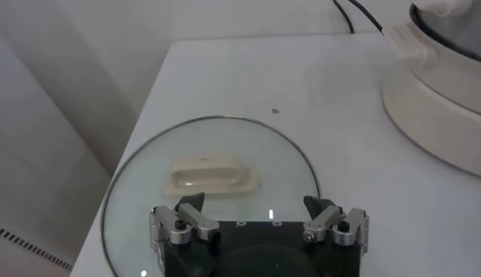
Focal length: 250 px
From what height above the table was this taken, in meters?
roughly 0.296 metres
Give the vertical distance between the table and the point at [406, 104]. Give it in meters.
roughly 0.049 metres
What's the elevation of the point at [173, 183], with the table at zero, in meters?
roughly 0.043 metres
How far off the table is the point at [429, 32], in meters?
roughly 0.148 metres
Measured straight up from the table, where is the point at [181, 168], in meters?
roughly 0.067 metres
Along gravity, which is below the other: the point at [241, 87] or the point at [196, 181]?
the point at [241, 87]
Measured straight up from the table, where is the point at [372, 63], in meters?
roughly 0.000 metres
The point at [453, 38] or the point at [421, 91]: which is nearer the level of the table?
the point at [421, 91]
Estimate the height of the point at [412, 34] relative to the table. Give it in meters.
roughly 0.137 metres
